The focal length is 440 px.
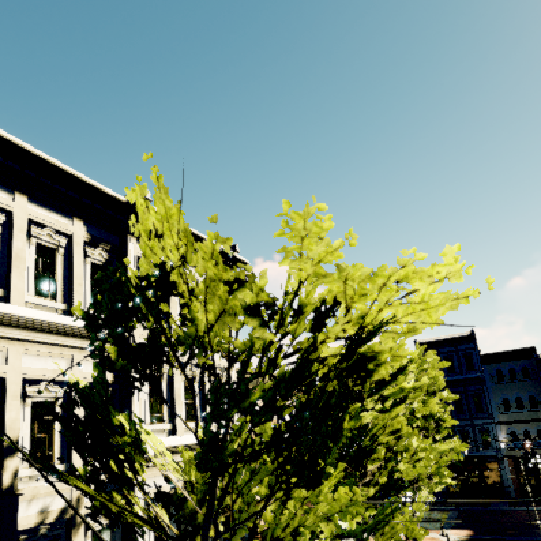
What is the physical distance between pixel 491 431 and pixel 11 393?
40.1 m

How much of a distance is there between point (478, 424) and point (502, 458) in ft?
10.4

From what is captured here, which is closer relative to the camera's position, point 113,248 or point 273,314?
point 273,314

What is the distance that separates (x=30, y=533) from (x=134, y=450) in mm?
3884

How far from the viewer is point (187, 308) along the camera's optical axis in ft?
23.7

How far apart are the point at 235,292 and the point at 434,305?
9.98 ft

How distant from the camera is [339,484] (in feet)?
42.8

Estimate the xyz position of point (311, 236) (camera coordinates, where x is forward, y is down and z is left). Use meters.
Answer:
(5.71, -0.39, -0.51)

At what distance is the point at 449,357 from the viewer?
41.1 m

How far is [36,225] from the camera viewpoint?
10.4 m

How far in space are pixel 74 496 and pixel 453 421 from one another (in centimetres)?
1888

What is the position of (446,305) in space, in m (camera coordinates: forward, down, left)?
(6.76, 0.59, -2.66)

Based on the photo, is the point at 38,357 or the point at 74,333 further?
the point at 74,333

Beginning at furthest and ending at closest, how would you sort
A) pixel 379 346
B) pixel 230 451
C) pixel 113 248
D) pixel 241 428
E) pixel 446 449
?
pixel 446 449 > pixel 113 248 > pixel 379 346 > pixel 241 428 > pixel 230 451

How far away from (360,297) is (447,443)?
19785 mm

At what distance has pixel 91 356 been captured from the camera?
24.6 feet

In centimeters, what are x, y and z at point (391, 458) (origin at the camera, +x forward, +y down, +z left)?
(1425, 639, -408)

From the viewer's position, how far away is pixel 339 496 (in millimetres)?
7651

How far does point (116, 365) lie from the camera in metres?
7.44

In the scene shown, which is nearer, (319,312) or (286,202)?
(286,202)

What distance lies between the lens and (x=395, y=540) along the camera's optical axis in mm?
14211

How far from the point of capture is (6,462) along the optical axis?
25.9ft

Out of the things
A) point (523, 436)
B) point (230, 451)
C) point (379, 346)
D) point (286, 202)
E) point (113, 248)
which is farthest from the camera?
point (523, 436)
